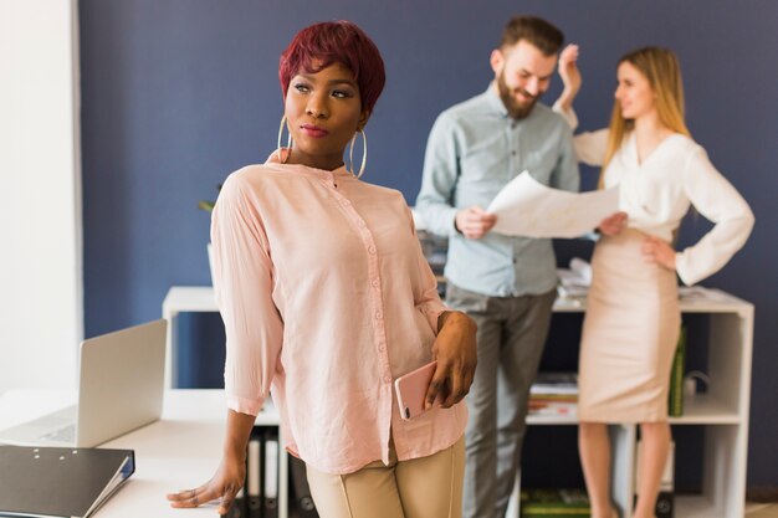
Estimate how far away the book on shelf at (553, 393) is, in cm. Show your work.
Edges: (530, 393), (577, 393)
Actual size: about 16.0 cm
Size in pixels = 577 - 530 = 47 px
Focal length: about 910 px
Depth = focal length * actual size / size in pixels = 910 * 16.0 / 47 = 309.8 cm
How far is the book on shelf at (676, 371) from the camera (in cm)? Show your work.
Edges: (681, 324), (677, 417)
Actual size: about 30.9 cm
Size in pixels = sqrt((681 - 677)^2 + (417 - 324)^2) = 93 px
Depth = focal length * actual size / size in pixels = 910 * 30.9 / 93 = 302.4 cm
